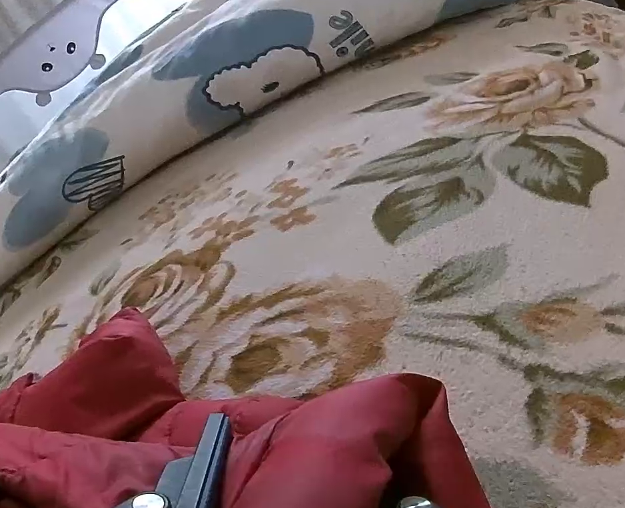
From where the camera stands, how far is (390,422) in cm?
10.2

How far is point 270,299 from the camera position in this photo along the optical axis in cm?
25.9

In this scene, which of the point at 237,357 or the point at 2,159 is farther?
the point at 2,159

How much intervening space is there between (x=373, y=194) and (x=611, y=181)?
6.75 inches

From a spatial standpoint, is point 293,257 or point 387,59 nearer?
point 293,257

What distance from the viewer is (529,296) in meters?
0.185

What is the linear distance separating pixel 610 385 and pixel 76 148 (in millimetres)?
637

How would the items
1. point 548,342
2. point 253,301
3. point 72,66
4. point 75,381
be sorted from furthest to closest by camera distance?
point 72,66 > point 253,301 > point 75,381 > point 548,342

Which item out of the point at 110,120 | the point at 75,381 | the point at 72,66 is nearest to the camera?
the point at 75,381

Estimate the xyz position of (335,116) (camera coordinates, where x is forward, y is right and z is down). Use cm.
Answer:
(42.7, 2.6, -14.9)

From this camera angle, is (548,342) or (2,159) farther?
(2,159)

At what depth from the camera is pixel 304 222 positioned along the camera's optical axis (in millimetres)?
303

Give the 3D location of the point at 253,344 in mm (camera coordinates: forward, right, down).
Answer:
(236, -35, 53)

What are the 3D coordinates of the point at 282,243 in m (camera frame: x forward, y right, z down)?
(0.297, -0.022, -0.008)

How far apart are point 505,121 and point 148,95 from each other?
450mm

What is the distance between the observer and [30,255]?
20.90 inches

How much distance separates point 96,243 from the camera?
48.6 centimetres

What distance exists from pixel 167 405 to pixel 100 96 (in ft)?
1.844

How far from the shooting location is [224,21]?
1.774ft

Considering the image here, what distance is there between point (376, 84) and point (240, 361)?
1.212ft

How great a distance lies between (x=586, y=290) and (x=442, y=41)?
0.457 meters

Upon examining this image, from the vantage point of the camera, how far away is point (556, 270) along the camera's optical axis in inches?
7.45

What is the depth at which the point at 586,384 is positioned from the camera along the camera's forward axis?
0.462 feet
